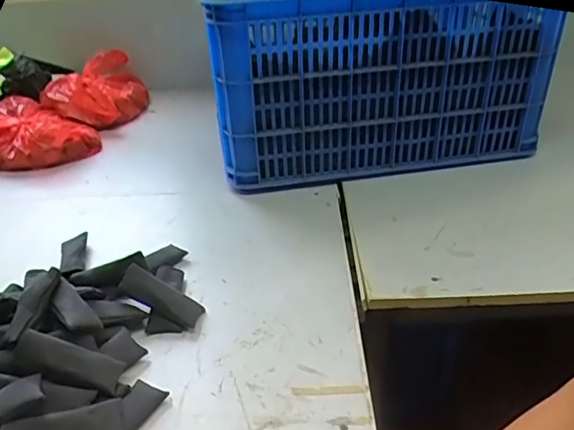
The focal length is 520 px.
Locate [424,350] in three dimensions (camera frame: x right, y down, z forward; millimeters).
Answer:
(252, 248, 951)

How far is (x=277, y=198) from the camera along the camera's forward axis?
0.88m

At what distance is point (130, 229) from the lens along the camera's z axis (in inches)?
32.77

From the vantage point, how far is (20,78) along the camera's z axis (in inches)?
46.02

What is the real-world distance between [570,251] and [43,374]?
2.321 ft

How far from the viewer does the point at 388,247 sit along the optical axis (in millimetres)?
744

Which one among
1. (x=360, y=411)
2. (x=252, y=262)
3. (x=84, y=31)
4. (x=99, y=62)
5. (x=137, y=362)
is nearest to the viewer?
(x=360, y=411)

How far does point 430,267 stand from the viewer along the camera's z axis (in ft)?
2.27

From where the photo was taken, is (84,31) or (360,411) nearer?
(360,411)

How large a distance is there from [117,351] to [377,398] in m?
0.61

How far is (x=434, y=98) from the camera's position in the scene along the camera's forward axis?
811 mm

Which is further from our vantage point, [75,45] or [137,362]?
[75,45]

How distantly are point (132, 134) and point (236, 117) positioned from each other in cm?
39.0

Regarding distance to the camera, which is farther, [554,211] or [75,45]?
[75,45]

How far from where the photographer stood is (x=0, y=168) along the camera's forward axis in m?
1.01

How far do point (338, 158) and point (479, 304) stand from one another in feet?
1.11

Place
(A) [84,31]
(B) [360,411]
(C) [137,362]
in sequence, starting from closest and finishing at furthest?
(B) [360,411] < (C) [137,362] < (A) [84,31]

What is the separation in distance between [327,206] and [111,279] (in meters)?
0.37

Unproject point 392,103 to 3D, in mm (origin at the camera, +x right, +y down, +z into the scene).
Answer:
(169, -179, 837)

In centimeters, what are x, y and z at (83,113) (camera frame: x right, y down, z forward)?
(-43.7, -21.9, 111.8)

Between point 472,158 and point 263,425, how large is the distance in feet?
1.98

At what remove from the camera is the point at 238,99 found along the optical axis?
2.645 feet

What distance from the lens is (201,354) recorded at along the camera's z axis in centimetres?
60.3
